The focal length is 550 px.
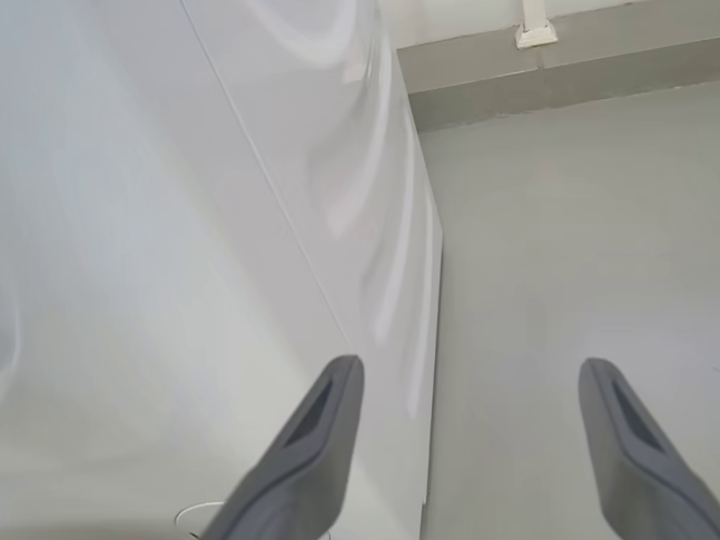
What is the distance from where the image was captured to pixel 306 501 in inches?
3.01

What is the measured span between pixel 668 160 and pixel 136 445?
2.257 feet

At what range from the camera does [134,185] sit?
19.8cm

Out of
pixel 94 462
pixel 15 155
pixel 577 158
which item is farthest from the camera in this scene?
pixel 577 158

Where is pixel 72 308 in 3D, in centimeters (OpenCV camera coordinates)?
(-11.7, 1.7, 24.6)

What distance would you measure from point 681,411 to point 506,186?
0.409 meters

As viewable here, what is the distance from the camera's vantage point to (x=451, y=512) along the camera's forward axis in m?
0.427

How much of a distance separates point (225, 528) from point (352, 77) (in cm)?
35.5

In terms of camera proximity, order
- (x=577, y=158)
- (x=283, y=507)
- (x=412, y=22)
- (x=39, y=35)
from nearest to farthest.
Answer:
(x=283, y=507), (x=39, y=35), (x=577, y=158), (x=412, y=22)

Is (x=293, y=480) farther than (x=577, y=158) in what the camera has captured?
No

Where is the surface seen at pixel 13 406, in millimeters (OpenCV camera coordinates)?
(-175, 71, 306)

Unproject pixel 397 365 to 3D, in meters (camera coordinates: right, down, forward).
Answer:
(0.027, 0.069, 0.393)

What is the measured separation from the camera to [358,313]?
0.329 meters

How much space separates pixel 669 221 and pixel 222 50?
56.4 cm

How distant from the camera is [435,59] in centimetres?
95.6

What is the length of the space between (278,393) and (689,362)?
384 millimetres

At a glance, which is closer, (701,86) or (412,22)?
(701,86)

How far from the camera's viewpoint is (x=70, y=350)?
26.6 centimetres

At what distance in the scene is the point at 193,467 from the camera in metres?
0.328

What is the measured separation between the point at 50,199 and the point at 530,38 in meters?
0.855

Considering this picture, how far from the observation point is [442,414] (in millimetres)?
499

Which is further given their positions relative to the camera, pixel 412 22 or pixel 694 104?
pixel 412 22

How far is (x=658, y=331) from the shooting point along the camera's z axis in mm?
491
